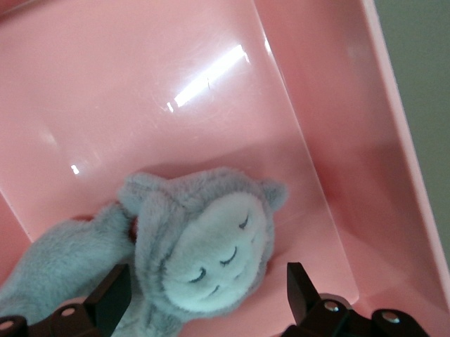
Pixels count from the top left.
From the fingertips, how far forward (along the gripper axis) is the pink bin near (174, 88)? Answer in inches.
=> Around 1.3 in
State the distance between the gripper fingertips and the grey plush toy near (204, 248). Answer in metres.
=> Around 0.036 m
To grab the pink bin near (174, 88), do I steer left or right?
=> Left
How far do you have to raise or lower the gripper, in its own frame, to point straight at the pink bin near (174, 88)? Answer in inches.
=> 4.4 in up
